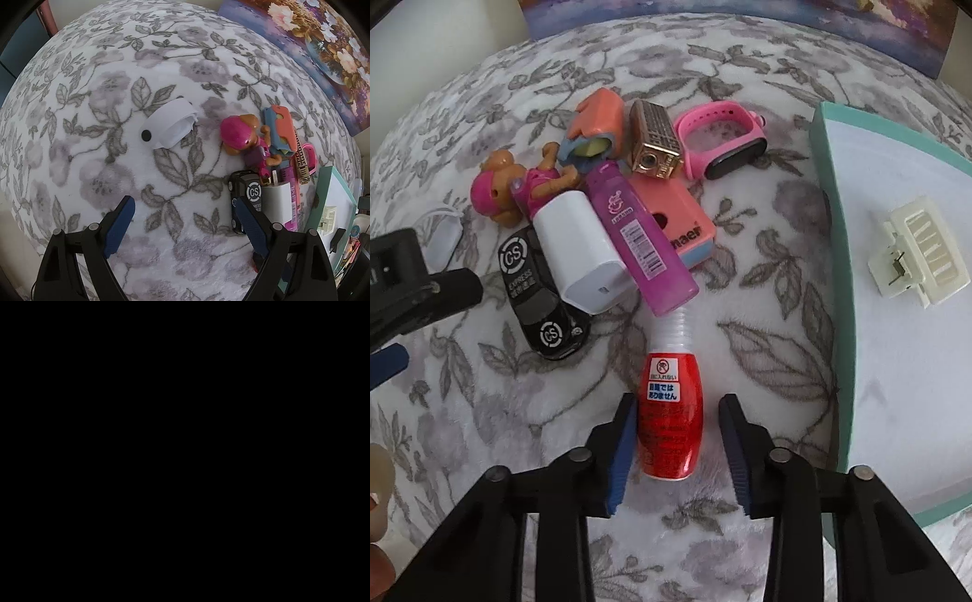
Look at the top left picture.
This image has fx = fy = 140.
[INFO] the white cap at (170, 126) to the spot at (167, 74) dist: 0.107 meters.
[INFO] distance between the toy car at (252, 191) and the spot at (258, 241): 0.063 meters.
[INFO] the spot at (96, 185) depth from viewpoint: 0.135 meters.
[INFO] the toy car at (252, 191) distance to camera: 0.125 meters.
